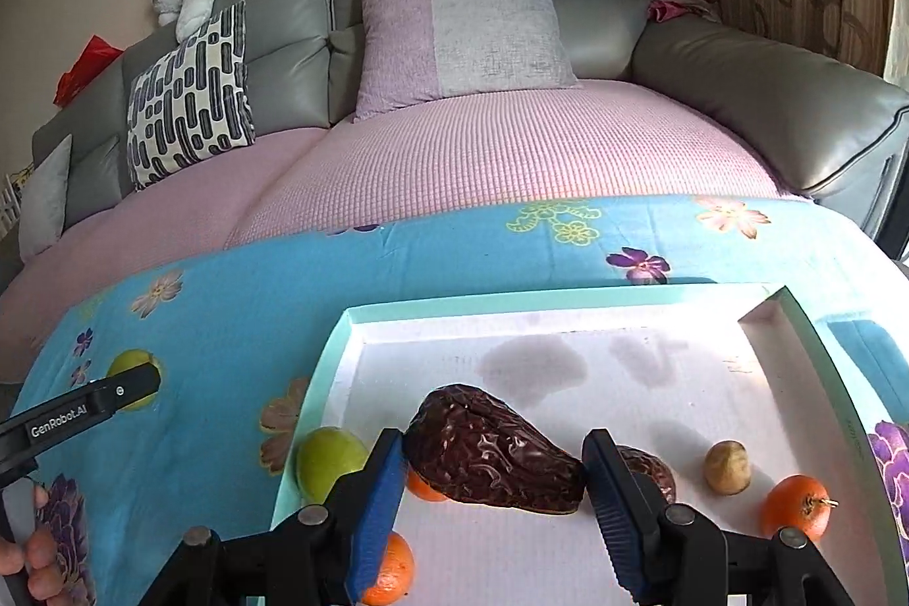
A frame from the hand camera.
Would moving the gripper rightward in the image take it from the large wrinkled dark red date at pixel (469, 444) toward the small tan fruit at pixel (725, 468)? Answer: yes
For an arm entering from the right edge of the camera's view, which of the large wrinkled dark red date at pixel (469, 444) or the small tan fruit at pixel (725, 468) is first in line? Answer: the small tan fruit
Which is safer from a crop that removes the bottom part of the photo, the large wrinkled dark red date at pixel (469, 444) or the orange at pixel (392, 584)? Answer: the large wrinkled dark red date
